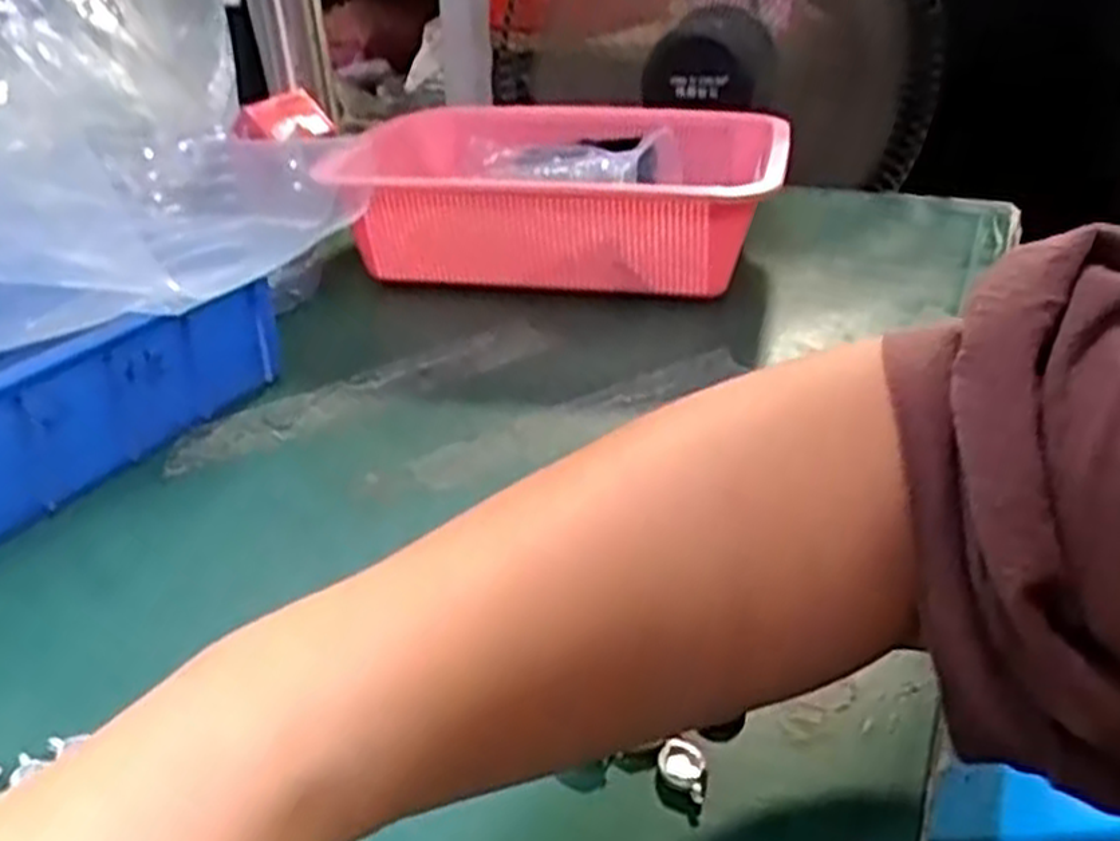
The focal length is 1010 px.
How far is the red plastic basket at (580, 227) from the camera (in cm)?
69.2
